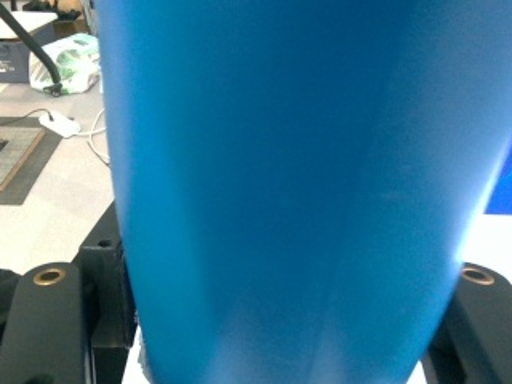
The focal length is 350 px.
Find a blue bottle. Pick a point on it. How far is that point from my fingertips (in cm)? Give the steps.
Where the fingertips would meet: at (236, 211), depth ≈ 11.2 cm
Blue bottle: at (314, 116), depth ≈ 3.9 cm
Ahead = object depth - fingertip depth = 3.9 - 11.2 = -7.3 cm
Right of the fingertips ≈ 0.3 cm
Down from the fingertips ≈ -1.5 cm
Distance = √(ahead² + right² + down²) = √((-7.3)² + 0.3² + (-1.5)²) = 7.5 cm
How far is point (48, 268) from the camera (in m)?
0.078
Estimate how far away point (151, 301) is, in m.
0.062
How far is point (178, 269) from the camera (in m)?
0.054
